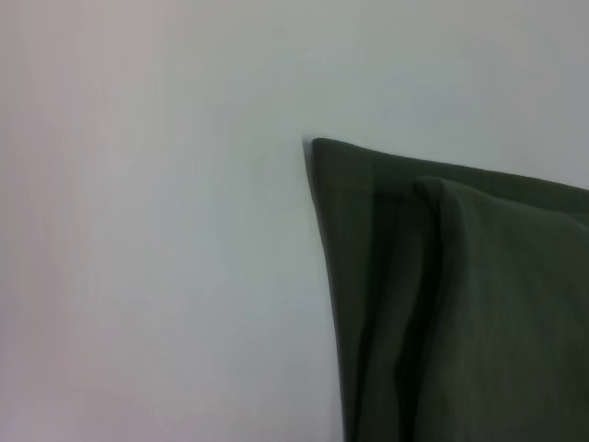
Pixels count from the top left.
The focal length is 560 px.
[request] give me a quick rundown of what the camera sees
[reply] Dark green fabric, folded or layered over itself, comes in from the lower right. It's against a plain whitish surface with a faint pinkish tint at the left. Nothing else is clearly visible.
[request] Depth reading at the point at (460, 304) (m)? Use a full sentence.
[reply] The distance from the camera to the point at (460, 304) comes out to 0.222 meters.
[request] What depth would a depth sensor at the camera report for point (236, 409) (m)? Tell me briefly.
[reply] In camera coordinates, point (236, 409) has a depth of 0.174 meters.
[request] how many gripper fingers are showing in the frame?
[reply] none visible
